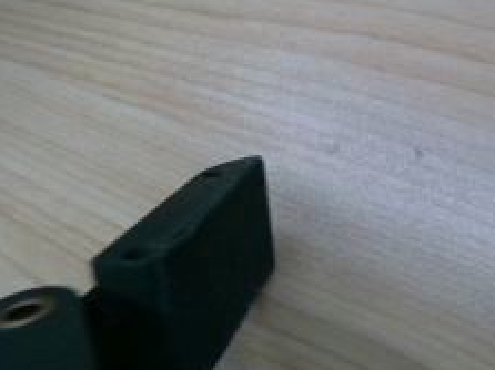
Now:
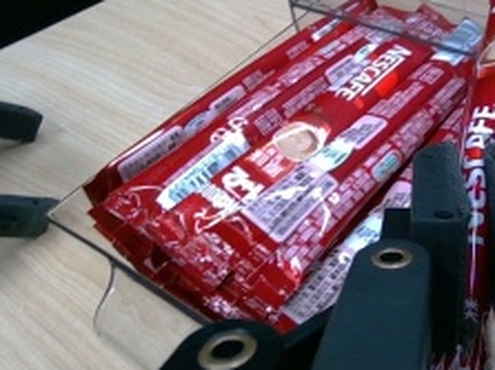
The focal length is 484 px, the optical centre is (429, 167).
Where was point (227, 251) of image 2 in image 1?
out of view
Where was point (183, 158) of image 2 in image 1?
out of view
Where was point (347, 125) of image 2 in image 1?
out of view
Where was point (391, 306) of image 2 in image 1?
on the gripper
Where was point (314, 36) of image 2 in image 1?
out of view
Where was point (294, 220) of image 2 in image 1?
out of view
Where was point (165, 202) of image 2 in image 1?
out of view
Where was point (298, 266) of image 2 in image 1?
out of view
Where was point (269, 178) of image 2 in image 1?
out of view
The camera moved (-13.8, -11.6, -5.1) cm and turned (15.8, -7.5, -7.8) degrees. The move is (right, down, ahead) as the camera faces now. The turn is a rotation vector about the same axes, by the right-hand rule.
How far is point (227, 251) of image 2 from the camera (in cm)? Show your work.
Same point in image 1: out of view, so can't triangulate
Depth by eye ≈ 13.3 cm
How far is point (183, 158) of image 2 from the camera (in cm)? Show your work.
Same point in image 1: out of view, so can't triangulate
Depth by eye ≈ 15.5 cm
